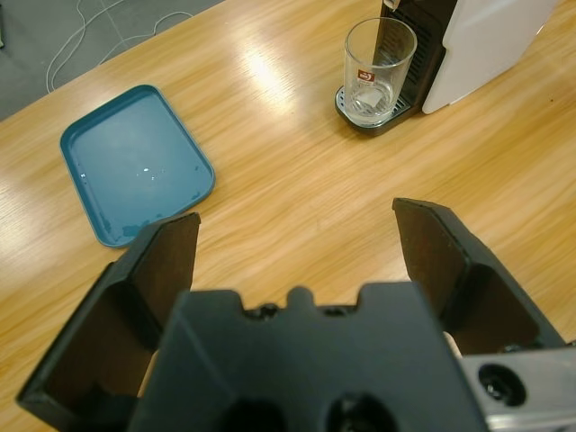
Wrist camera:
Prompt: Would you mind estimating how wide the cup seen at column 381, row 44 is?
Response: 6.7 cm

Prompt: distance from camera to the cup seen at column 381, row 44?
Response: 31.3 cm

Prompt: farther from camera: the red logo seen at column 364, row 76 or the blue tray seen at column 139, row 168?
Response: the blue tray

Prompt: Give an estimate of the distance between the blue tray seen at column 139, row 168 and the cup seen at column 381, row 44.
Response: 35.4 cm

